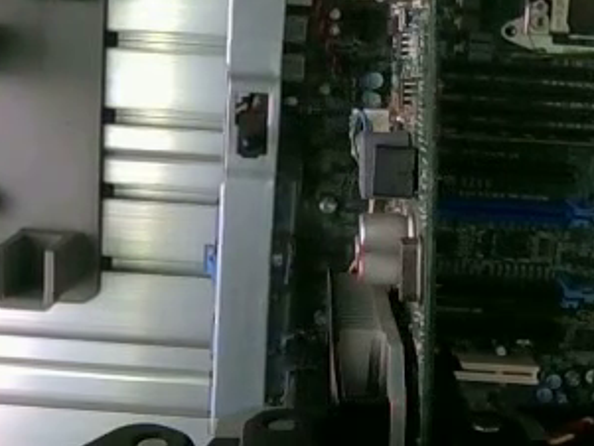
Q: Checking: how far is the gpu near [393, 419] from the spot at [52, 413]?
A: 36.1 centimetres
Q: how far the spot at [253, 91] from the spot at [109, 18]
A: 19.4 centimetres
Q: How far back from the lens is the spot at [0, 370]?
A: 44.0 centimetres
Q: What's the distance to the spot at [52, 413] from the camera position?
A: 44.4 centimetres
Q: Does the spot at [253, 91] appear deeper in the image than the gpu near [393, 419]?
A: yes
Q: Based on this photo, what's the distance between the spot at [97, 188] and the spot at [498, 93]?
A: 21.1 centimetres
Q: Camera-to-spot at [97, 188] range?
A: 41.0 centimetres
